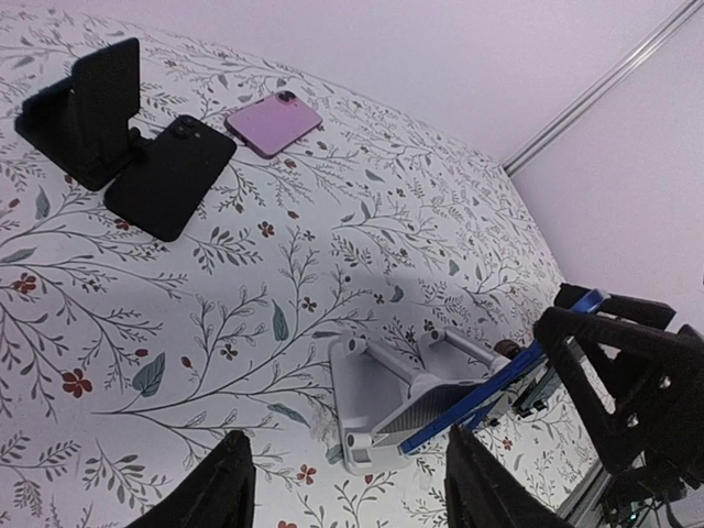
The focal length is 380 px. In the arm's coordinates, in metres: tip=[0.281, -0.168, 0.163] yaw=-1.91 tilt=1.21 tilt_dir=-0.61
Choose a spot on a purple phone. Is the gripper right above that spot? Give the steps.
Purple phone: pixel (270, 123)
Spot straight below the gripper: (203, 475)
Offset right in the picture ≈ -0.009 m (as if seen from straight overhead; perspective puts the point's pixel right of the landing spot)
Offset up in the picture ≈ 0.363 m
Picture right, in the arm's axes = (cos(yaw), sin(yaw)) = (cos(-1.91), sin(-1.91)) = (-0.333, -0.943)
Picture up, in the arm's axes = (-sin(yaw), cos(yaw)) = (0.943, -0.333)
Move = offset right * picture right + offset up * picture up = -0.009 * (-0.333, -0.943) + 0.363 * (0.943, -0.333) = (0.345, -0.112) m
Target = tip + move = (0.281, -0.168) + (0.345, -0.112) = (0.626, -0.280) m
Distance to move = sqrt(0.345^2 + (-0.112)^2) = 0.363 m
Lined up (within 0.02 m)? 0.363 >= 0.02, so no
